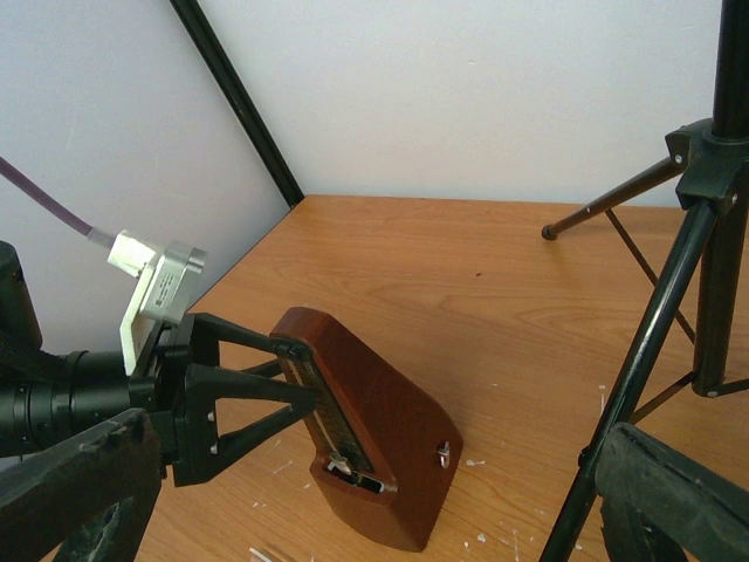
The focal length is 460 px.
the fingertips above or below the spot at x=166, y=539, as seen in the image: above
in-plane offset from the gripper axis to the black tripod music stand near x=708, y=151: right 156 mm; up 27 mm
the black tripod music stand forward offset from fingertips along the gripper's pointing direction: 152 mm
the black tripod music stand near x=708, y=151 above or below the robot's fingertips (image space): above
